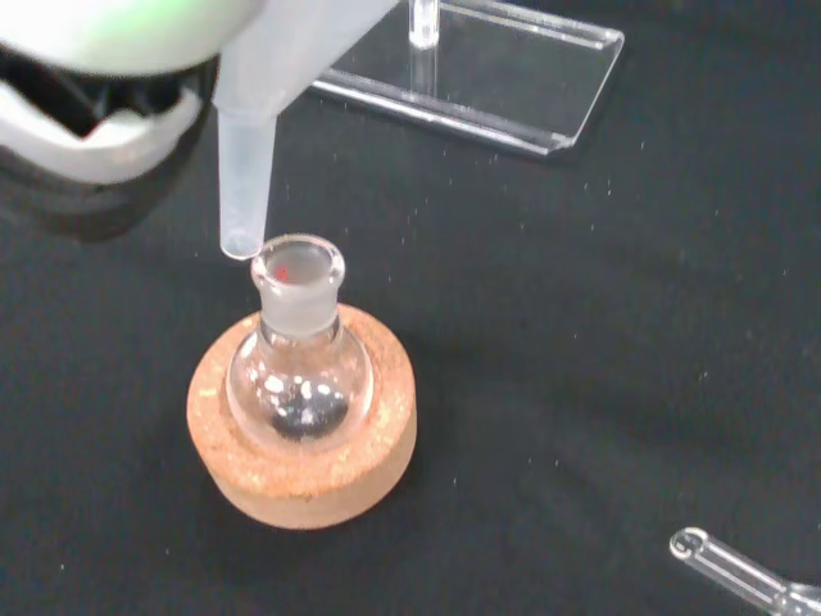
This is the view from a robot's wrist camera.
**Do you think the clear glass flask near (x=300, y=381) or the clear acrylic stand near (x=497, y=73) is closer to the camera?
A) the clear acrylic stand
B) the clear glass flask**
B

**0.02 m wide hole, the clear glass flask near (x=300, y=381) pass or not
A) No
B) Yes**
A

